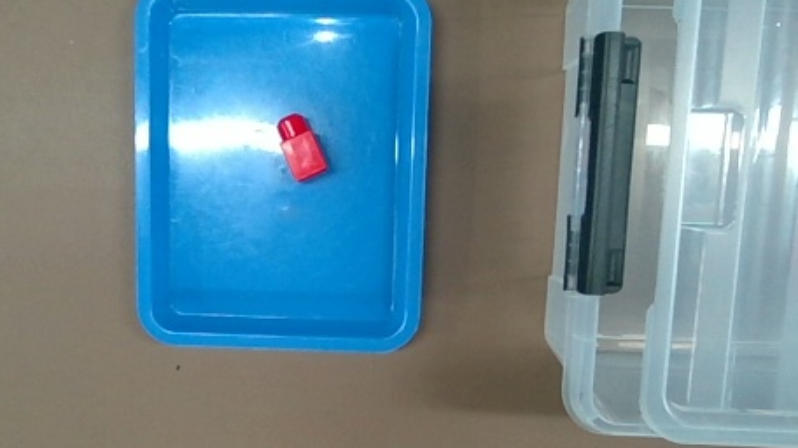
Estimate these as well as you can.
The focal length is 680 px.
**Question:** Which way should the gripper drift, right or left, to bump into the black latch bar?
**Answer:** Right.

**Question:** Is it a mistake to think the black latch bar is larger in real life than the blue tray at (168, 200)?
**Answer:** Yes.

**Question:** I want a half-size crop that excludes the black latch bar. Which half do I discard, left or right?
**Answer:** Right.

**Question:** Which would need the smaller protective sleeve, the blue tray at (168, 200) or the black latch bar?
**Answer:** The black latch bar.

